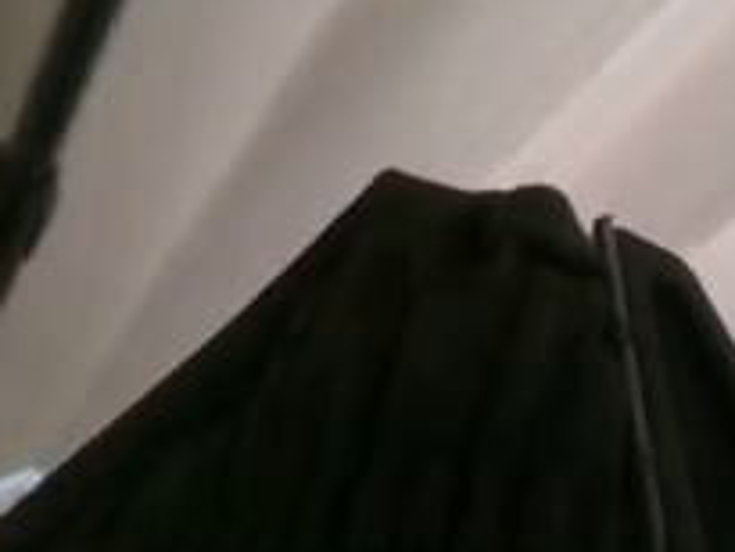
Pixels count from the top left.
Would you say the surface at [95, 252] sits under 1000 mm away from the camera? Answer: Yep
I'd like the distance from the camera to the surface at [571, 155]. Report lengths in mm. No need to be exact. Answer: Roughly 687 mm from the viewpoint.
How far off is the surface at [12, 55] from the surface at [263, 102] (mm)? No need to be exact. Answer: That's roughly 149 mm.
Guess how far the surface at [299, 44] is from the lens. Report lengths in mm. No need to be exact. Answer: It's roughly 684 mm from the lens.
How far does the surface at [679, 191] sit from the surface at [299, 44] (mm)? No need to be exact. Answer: About 247 mm.
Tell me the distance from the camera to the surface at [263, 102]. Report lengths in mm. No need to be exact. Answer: About 734 mm.
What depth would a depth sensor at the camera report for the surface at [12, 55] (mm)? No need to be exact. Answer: Approximately 709 mm.
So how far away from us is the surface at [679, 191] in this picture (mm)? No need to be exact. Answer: Close to 703 mm.
